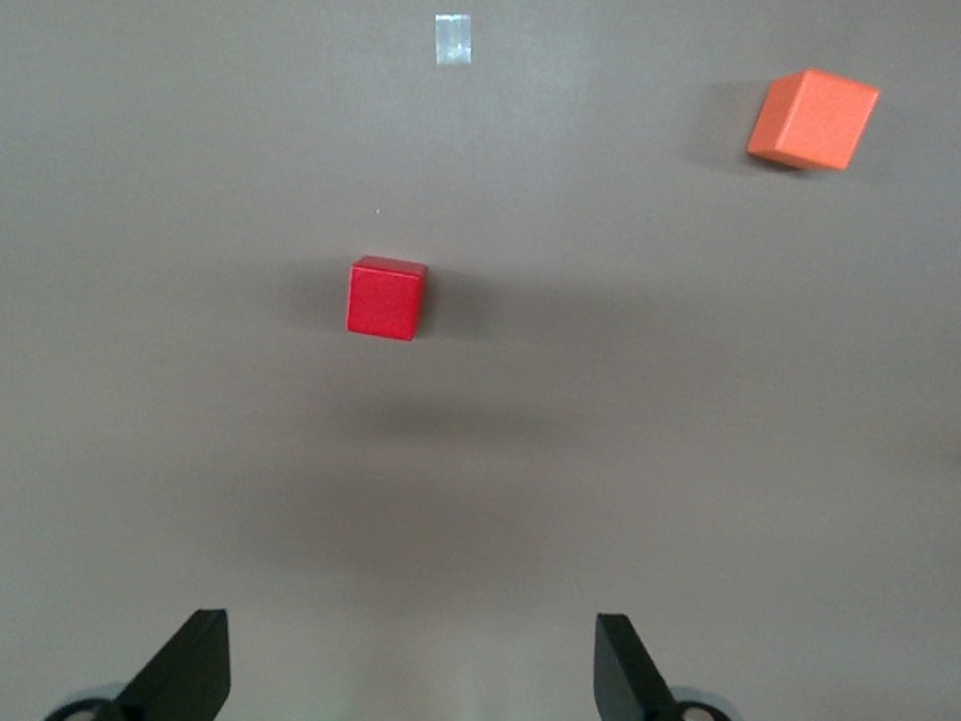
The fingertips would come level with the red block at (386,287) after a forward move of 28 cm.
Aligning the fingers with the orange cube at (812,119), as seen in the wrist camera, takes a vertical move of 21 cm up.
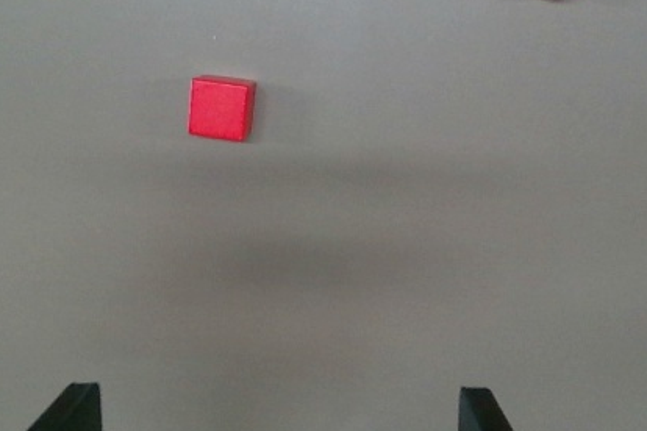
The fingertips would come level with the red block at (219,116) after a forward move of 36 cm.
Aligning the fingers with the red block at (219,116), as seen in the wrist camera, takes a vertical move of 8 cm up.
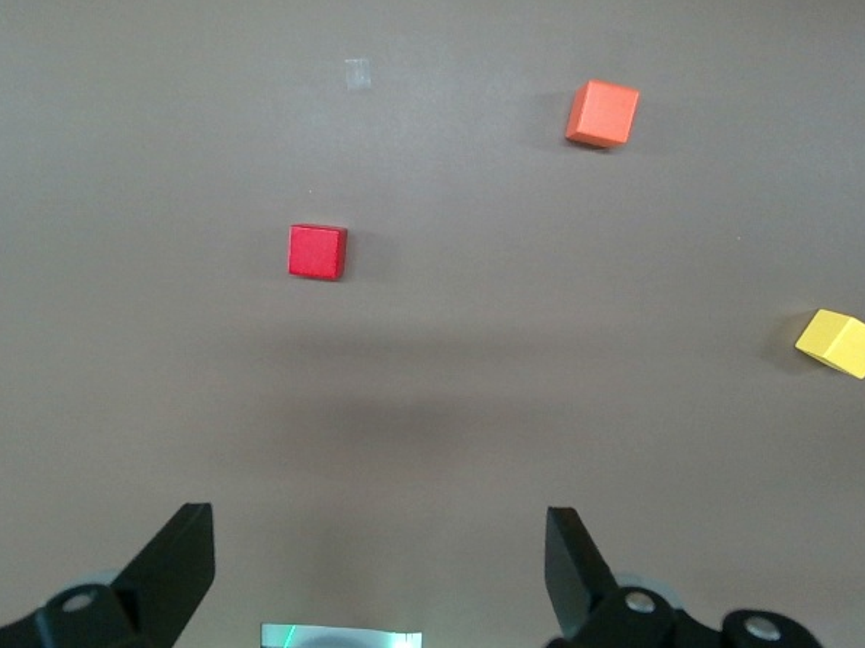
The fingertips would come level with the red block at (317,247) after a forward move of 40 cm.
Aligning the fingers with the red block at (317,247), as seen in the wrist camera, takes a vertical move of 8 cm up.
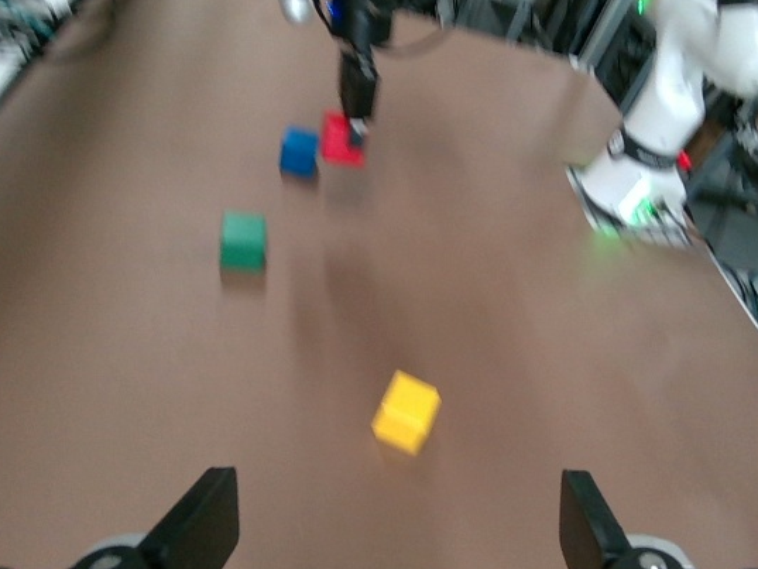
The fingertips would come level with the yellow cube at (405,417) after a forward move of 40 cm.
